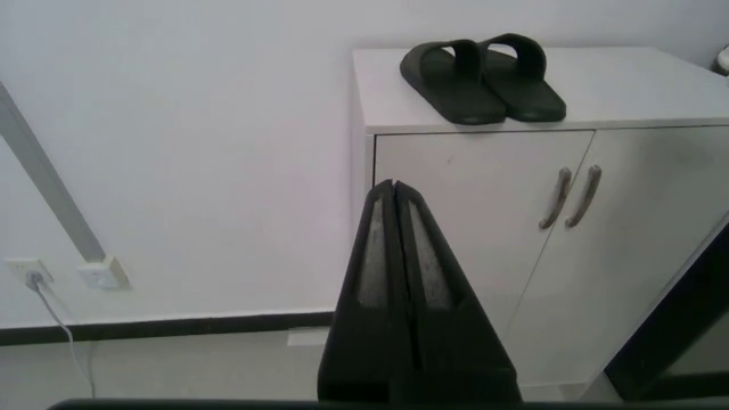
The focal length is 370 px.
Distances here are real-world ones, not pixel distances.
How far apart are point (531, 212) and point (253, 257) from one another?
1.761 feet

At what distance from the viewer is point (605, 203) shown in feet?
1.40

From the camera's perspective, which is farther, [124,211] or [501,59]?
[124,211]

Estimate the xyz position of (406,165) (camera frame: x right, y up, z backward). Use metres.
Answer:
(0.042, 0.041, -0.360)

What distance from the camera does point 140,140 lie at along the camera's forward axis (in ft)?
1.91

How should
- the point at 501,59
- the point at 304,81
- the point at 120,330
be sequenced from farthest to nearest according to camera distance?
1. the point at 120,330
2. the point at 304,81
3. the point at 501,59

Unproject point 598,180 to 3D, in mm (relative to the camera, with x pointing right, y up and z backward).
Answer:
(251, 29, -393)

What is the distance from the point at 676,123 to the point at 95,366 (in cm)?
110.6

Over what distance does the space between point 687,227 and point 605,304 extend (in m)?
0.15

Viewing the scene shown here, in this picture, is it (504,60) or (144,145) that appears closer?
(504,60)

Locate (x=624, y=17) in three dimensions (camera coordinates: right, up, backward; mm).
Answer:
(398, 288, -558)

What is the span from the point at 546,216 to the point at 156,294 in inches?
30.14

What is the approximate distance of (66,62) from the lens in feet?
1.67

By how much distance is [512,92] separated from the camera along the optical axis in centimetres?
36.9

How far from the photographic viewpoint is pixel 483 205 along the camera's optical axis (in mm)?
406

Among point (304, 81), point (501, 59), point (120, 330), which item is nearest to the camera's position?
point (501, 59)

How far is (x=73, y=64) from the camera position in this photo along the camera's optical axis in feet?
1.68

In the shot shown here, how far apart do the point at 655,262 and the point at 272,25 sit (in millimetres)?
617

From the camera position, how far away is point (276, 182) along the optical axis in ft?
2.13

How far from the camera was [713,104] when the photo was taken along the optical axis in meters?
0.41

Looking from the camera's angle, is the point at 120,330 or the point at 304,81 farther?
the point at 120,330

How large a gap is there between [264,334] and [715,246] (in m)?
0.88

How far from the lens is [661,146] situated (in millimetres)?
387
